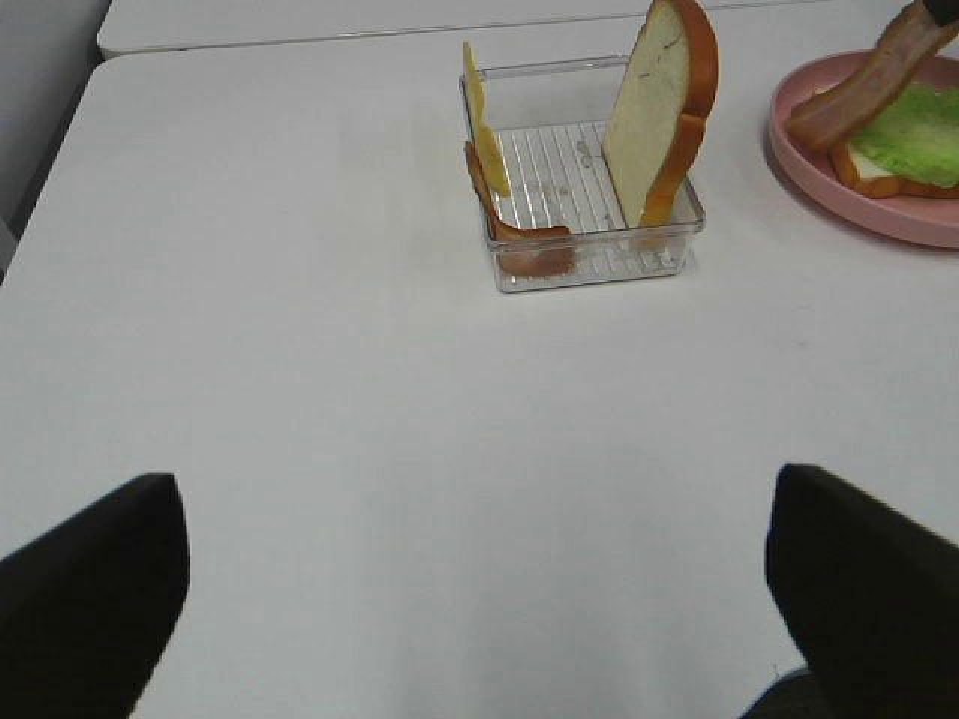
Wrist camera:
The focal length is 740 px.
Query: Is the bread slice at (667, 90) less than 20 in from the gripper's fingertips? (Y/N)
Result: Y
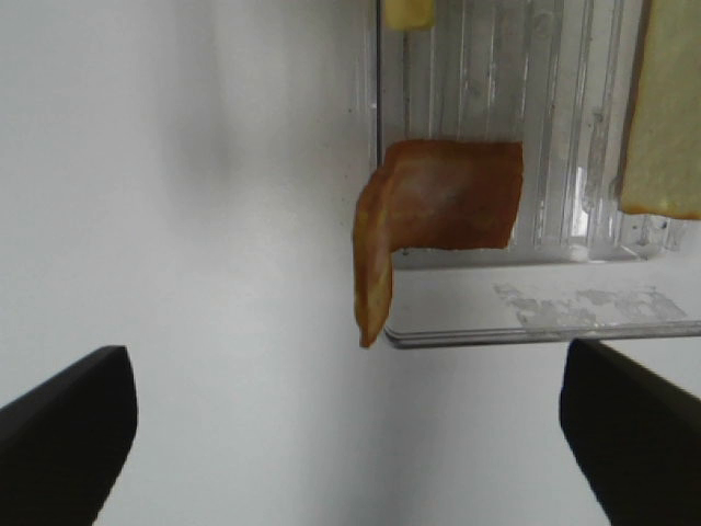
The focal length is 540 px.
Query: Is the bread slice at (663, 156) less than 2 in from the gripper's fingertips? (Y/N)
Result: N
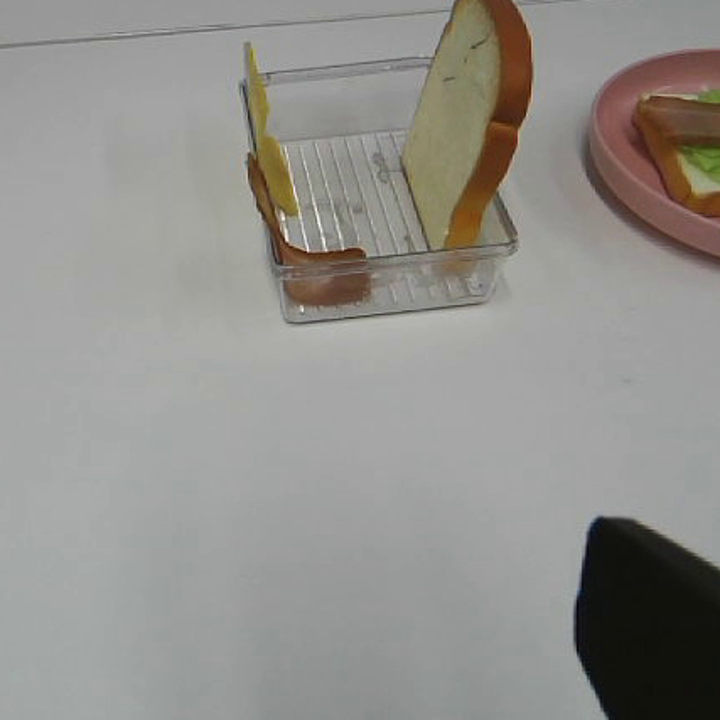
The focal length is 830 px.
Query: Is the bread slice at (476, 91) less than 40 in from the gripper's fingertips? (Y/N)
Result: Y
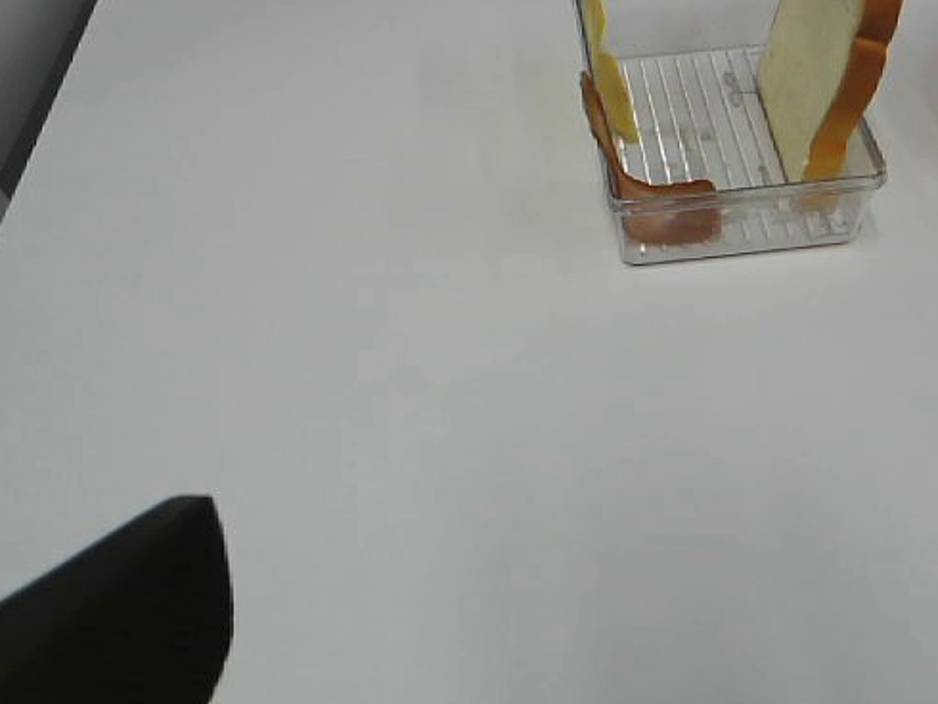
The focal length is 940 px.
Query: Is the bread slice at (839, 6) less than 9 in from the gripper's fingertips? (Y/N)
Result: N
